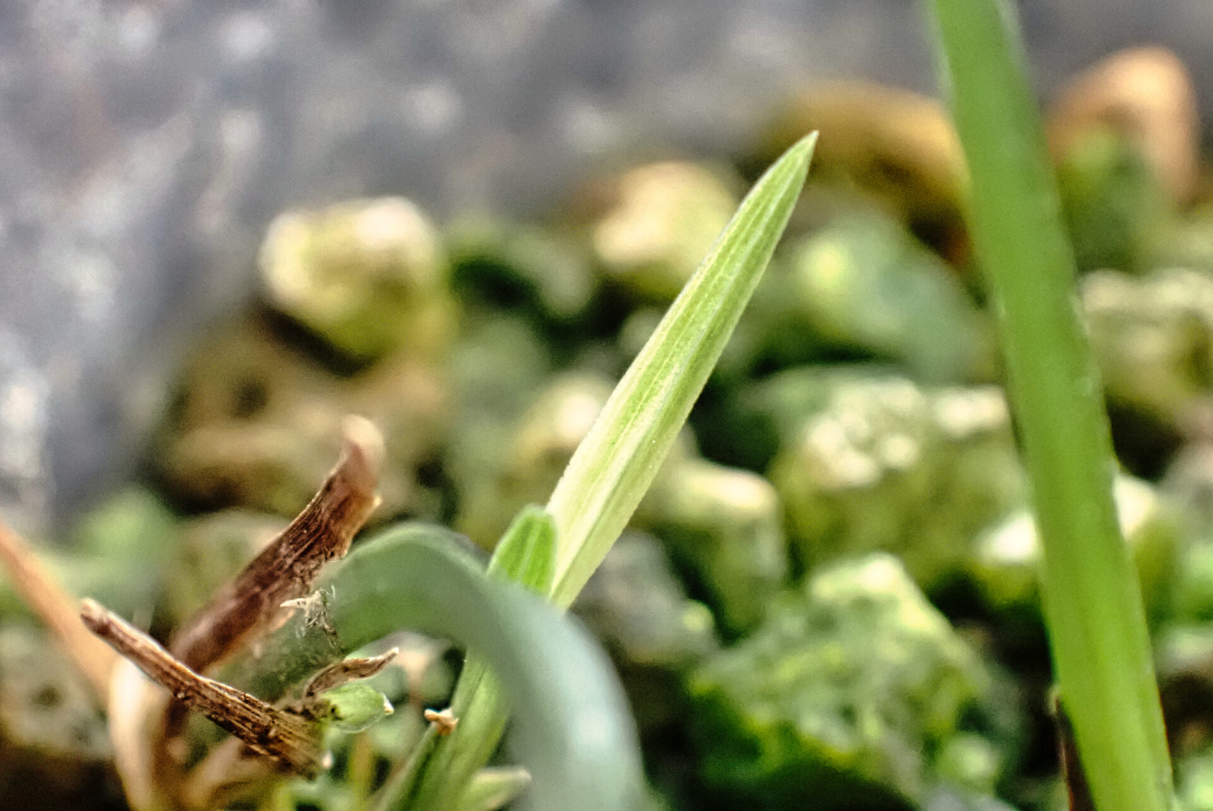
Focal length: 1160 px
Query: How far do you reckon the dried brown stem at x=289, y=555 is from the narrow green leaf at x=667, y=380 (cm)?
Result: 1.4 centimeters.
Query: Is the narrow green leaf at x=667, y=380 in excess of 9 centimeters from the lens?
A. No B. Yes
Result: A.
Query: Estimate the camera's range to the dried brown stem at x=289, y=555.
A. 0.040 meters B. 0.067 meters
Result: A.
